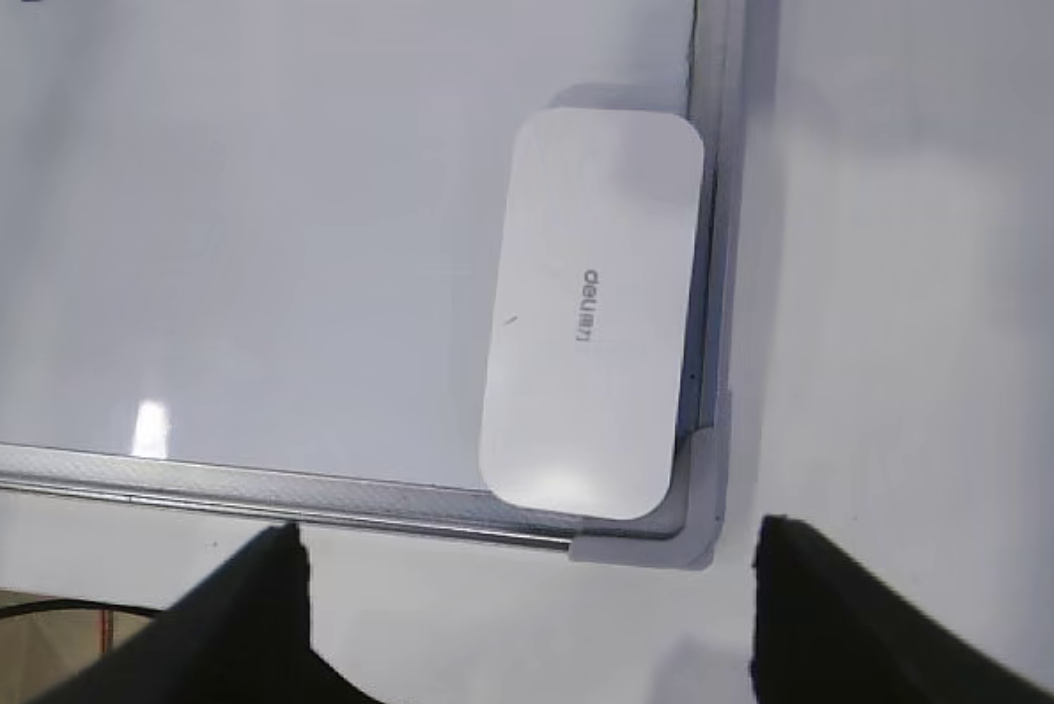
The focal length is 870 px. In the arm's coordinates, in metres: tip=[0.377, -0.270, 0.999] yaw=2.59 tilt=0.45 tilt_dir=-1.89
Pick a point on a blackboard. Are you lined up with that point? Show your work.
Blackboard: at (232, 213)
Going straight down, the gripper lands at: (572, 479)
Gap right in the picture: about -0.130 m
Gap up in the picture: about 0.096 m
Picture right, in the arm's axes = (cos(yaw), sin(yaw)) = (cos(2.59), sin(2.59)) = (-0.852, 0.524)
Picture up, in the arm's axes = (-sin(yaw), cos(yaw)) = (-0.524, -0.852)
Move = gap right * picture right + gap up * picture up = -0.130 * (-0.852, 0.524) + 0.096 * (-0.524, -0.852) = (0.060, -0.150) m
Goal = tip + move = (0.377, -0.270) + (0.060, -0.150) = (0.437, -0.420) m
Distance to move = sqrt(0.060^2 + (-0.150)^2) = 0.162 m
Lined up (within 0.02 m)? 0.162 >= 0.02, so no
